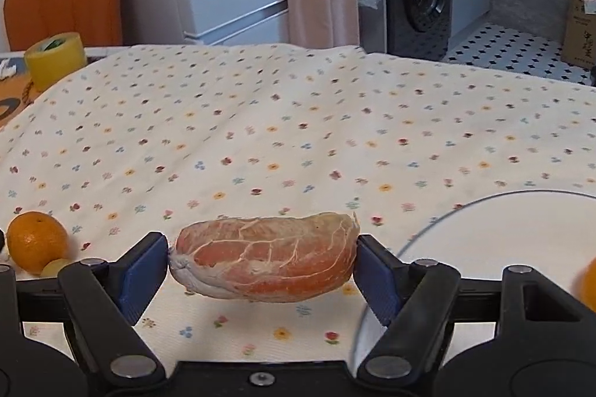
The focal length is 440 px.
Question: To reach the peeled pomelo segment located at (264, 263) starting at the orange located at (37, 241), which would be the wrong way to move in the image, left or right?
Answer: Left

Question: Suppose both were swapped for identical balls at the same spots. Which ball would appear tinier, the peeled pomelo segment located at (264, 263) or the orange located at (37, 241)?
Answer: The orange

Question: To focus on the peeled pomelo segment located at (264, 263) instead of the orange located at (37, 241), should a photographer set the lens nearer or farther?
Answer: Nearer

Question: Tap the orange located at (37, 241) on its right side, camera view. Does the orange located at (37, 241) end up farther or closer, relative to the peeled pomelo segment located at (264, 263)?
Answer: Farther

